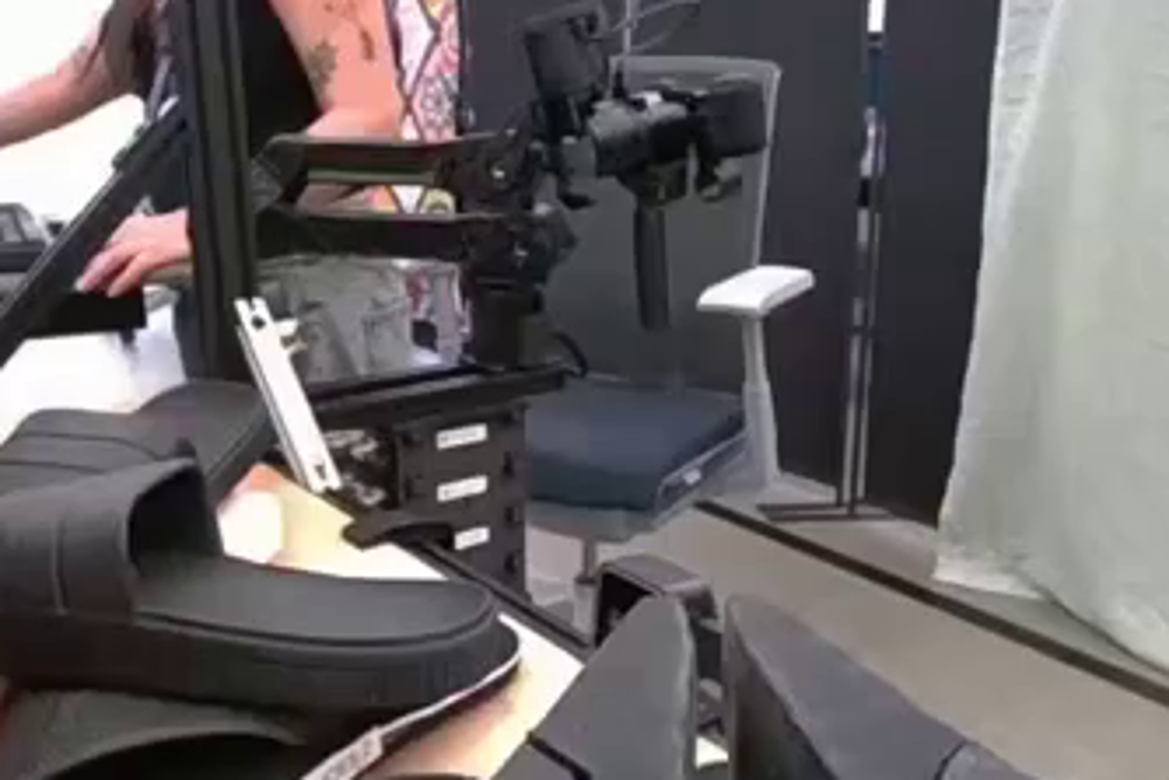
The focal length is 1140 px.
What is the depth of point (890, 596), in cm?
252.5
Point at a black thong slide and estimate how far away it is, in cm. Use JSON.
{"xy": [71, 592], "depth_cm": 37.3}
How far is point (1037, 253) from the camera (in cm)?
230.0
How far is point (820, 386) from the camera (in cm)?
301.1
